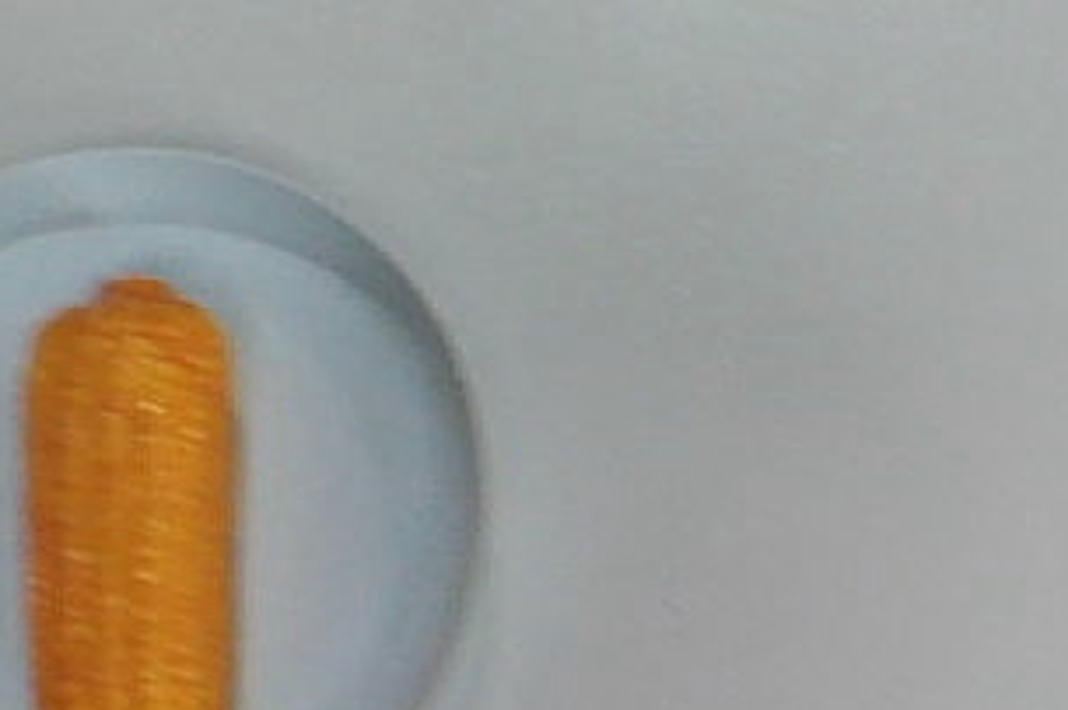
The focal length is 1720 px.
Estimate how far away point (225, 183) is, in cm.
42.1
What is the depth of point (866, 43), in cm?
42.3
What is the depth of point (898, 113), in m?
0.419
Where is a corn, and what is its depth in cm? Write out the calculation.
Pixel: (131, 386)
Opposite edges: (29, 585), (232, 580)
Span in the image = √((232 − 29)² + (585 − 580)²) = 203 px
Physical span ≈ 4.3 cm
Distance = focal length × physical span / span in the image = 1720 × 4.3 / 203 = 36.4 cm
